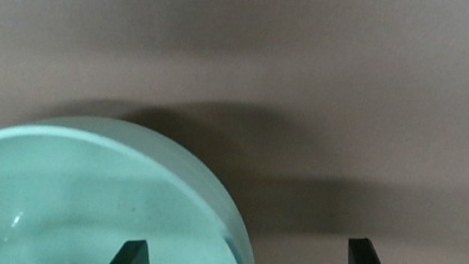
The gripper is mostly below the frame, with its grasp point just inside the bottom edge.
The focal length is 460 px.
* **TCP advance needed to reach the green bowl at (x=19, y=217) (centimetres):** 4.4
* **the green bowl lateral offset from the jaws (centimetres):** 10.7 to the left
